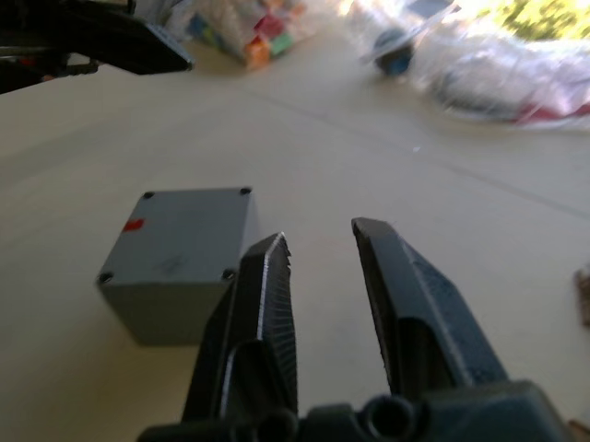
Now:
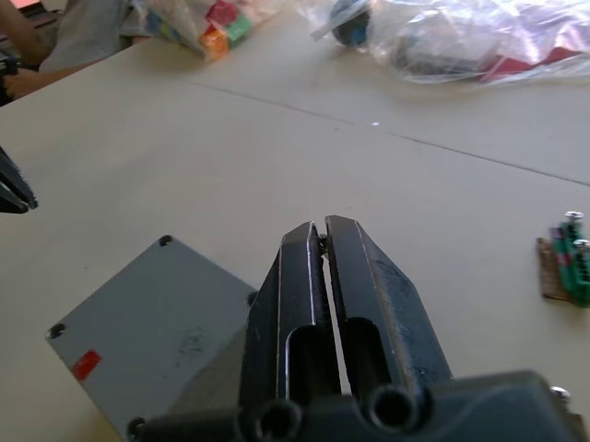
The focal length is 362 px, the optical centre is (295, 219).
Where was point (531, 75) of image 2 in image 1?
[563, 125]
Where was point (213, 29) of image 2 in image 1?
[258, 41]
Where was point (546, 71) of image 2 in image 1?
[577, 123]
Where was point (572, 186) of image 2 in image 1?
out of view
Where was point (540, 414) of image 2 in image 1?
on the gripper
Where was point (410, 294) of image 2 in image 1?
on the gripper
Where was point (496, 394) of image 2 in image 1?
on the gripper
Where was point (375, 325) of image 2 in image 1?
on the gripper
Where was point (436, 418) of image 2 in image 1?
on the gripper
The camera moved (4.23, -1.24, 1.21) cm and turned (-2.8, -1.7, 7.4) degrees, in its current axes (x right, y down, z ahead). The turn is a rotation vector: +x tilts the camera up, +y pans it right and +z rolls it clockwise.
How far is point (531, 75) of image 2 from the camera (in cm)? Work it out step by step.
Match in image 1: (563, 125)
Lens distortion: small
Without the rotation = (563, 125) rotated by (2.8, 1.7, -7.4) degrees = (568, 68)
Disparity in x = 568 − 531 = 37 px
Pixels from centre = 568 − 295 = 273 px
Depth = (focal length × move right − pixels from centre × move ahead) / disparity = (362 × 4.23 − 273 × 1.21) / 37 = (1531.26 − 330.33) / 37 = 1200.93 / 37 = 32.5 cm
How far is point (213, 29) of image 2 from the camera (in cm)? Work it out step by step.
Match in image 1: (258, 41)
Lens distortion: small
Without the rotation = (258, 41) rotated by (2.8, 1.7, -7.4) degrees = (244, 25)
Disparity in x = 244 − 213 = 31 px
Pixels from centre = 244 − 295 = -51 px
Depth = (focal length × move right − pixels from centre × move ahead) / disparity = (362 × 4.23 − (-51) × 1.21) / 31 = (1531.26 − (-61.71)) / 31 = 1592.97 / 31 = 51.4 cm
